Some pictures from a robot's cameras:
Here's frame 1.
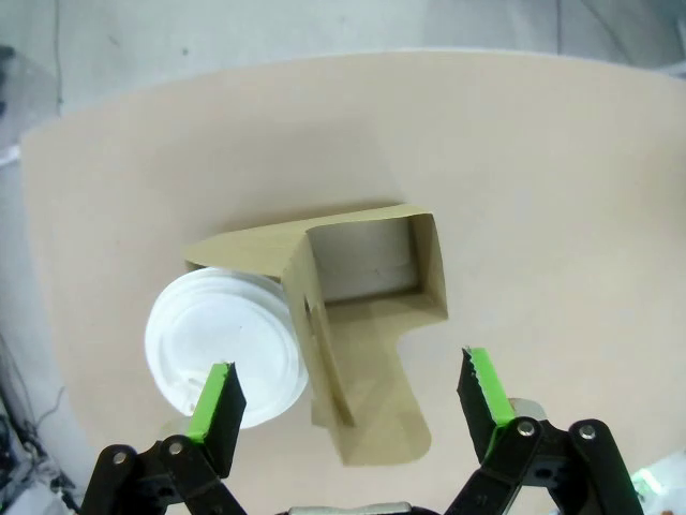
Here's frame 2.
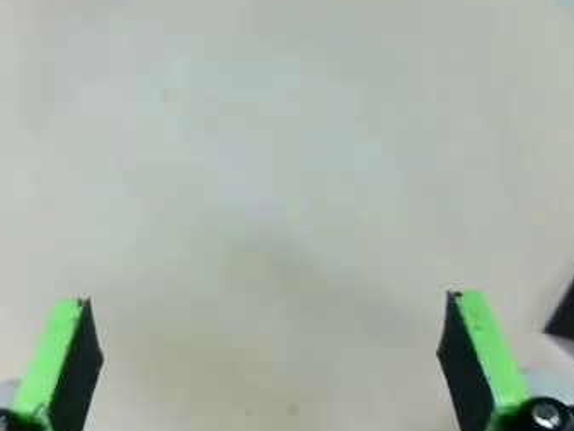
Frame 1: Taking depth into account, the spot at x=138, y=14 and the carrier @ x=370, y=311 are 1.396 meters apart.
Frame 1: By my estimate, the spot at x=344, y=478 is 0.397 meters from the camera.
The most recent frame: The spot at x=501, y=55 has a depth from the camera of 0.362 meters.
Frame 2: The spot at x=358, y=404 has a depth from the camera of 0.351 meters.
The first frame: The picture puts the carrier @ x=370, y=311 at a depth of 0.353 meters.
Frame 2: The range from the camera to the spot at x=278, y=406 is 0.344 meters.
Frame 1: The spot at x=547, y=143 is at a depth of 0.347 meters.
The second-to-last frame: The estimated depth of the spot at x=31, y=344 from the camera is 1.243 meters.
